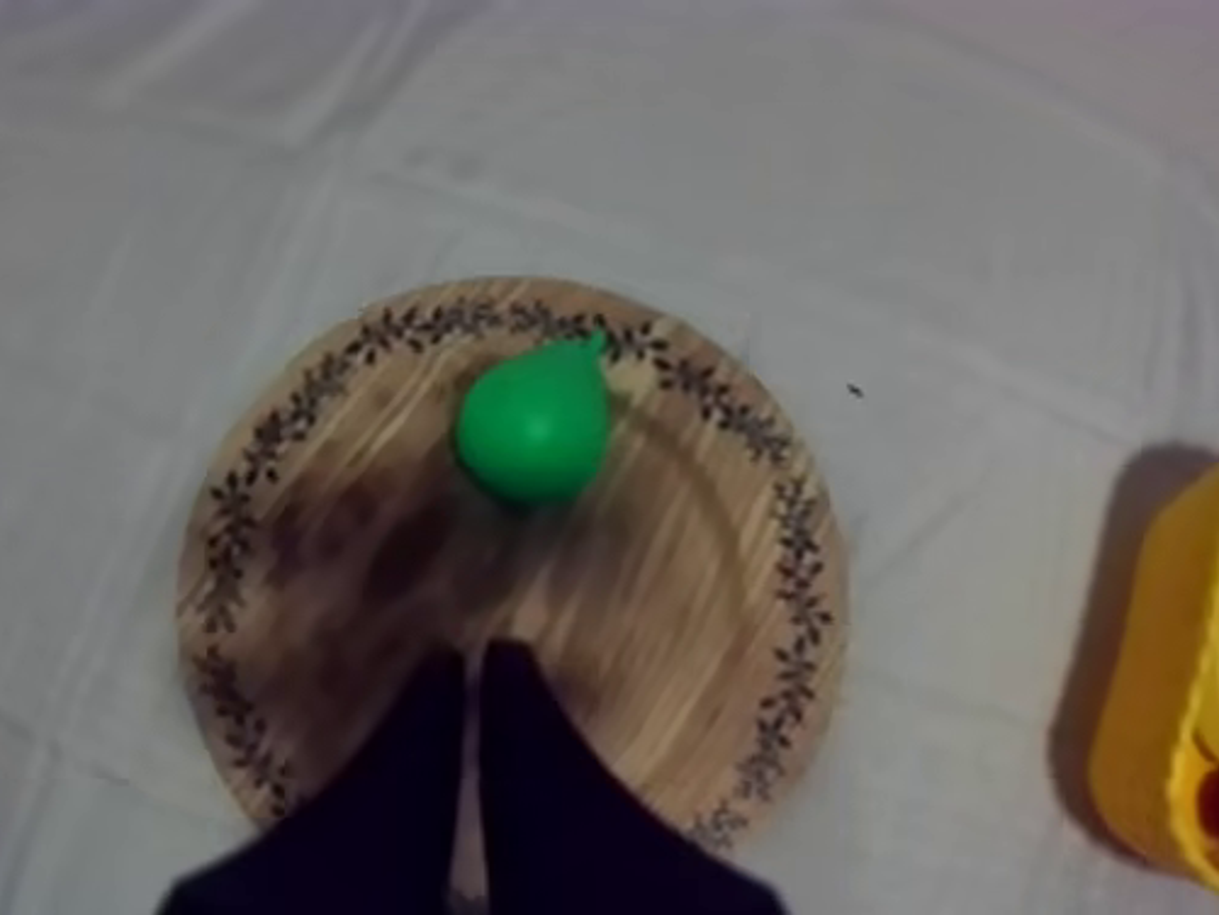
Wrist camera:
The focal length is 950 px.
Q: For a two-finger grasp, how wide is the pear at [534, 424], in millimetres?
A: 70 millimetres
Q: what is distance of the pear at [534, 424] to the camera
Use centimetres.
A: 38.3 centimetres
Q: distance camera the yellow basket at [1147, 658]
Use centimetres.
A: 36.0 centimetres
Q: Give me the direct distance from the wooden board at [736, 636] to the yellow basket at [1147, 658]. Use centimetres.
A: 20.2 centimetres
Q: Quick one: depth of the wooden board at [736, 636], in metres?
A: 0.415 metres
